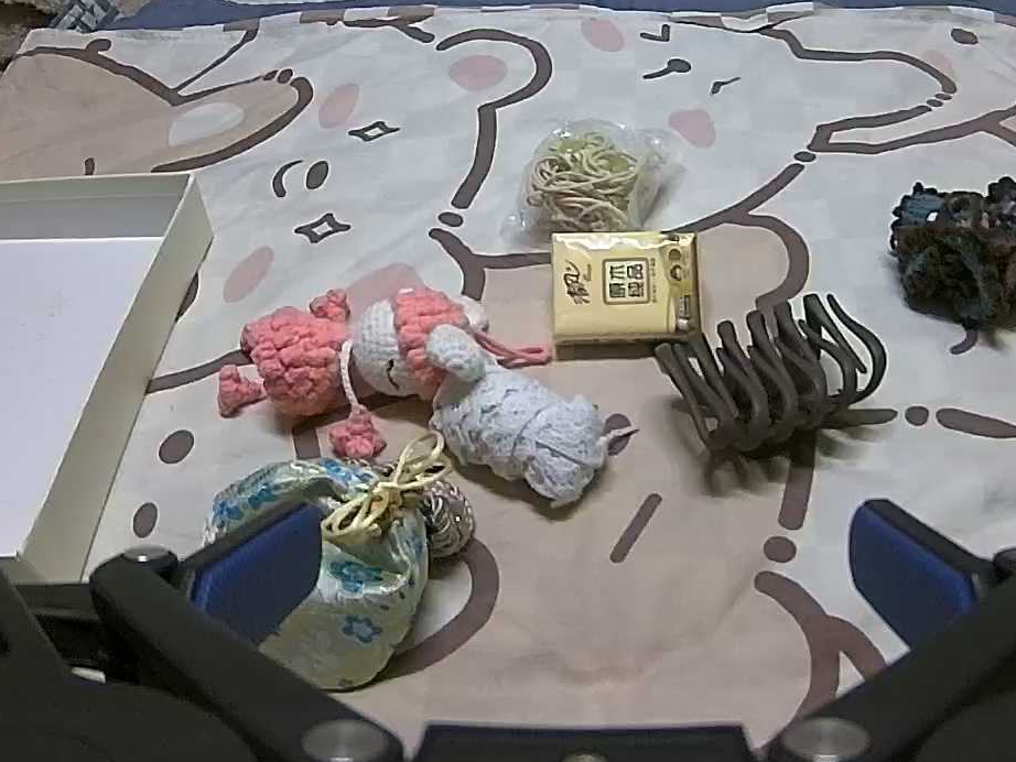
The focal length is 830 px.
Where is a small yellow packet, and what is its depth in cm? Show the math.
Pixel: (619, 282)
Edges: (554, 288), (698, 285)
Apparent size = sqrt((698 - 554)**2 + (288 - 285)**2) = 144 px
True size ~ 7.0 cm
Distance from the camera = focal length * true size / apparent size = 830 * 7.0 / 144 = 40.3 cm
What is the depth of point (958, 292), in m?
0.397
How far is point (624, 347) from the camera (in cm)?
40.8
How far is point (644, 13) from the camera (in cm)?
62.1
